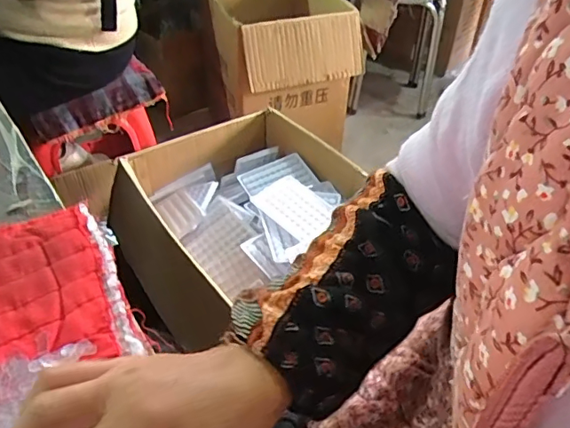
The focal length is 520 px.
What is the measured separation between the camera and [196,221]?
87.4cm

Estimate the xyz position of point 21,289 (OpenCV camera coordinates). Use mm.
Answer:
(-199, 57, 390)

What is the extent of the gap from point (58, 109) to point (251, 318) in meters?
1.01

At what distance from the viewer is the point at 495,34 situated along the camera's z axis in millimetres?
245

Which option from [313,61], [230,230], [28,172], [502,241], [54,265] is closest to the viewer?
[502,241]

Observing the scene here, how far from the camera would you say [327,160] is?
1154 mm

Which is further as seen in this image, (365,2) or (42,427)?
(365,2)

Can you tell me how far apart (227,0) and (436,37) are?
800 millimetres

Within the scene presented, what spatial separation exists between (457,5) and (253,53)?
1080 millimetres

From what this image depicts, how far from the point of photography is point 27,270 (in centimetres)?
40.4

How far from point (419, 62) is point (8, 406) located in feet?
6.72

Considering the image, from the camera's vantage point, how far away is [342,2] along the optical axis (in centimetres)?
162.2

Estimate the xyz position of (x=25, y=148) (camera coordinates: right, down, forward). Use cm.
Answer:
(-27.5, -6.9, 54.6)

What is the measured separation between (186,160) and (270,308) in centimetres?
74.5

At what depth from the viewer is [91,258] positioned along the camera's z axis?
413 mm

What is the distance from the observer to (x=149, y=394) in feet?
0.82

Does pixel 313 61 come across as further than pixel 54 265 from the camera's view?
Yes

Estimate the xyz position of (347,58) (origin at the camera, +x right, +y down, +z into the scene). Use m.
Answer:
(0.182, -0.453, 1.497)

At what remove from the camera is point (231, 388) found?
0.877 ft

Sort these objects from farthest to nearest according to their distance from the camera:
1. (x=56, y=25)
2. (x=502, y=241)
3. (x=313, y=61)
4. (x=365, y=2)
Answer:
(x=365, y=2), (x=313, y=61), (x=56, y=25), (x=502, y=241)

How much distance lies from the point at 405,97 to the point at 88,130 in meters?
1.40

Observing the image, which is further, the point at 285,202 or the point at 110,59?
the point at 110,59

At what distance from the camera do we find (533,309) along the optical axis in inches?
6.44
